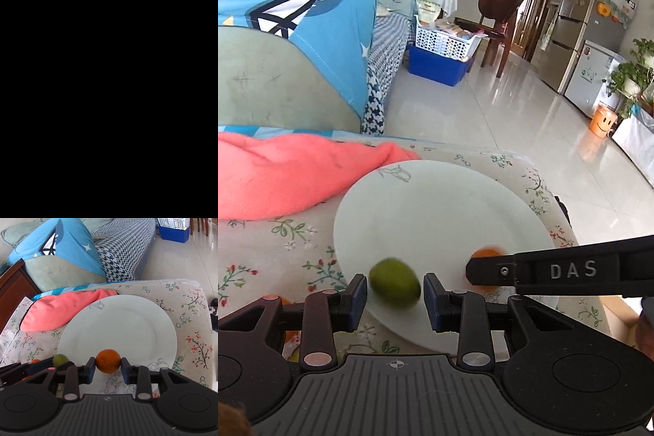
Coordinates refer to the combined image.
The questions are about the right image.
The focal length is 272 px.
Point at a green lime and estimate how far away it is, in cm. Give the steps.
Position in the image: (395, 286)
Endpoints: (380, 297), (411, 269)
Apparent size = √((411 − 380)² + (297 − 269)²) = 42 px
Actual size ≈ 2.4 cm
Depth = focal length × actual size ÷ apparent size = 272 × 2.4 ÷ 42 = 15.5 cm
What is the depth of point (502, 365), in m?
0.06
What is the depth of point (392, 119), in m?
1.10
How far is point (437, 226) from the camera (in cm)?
24.3
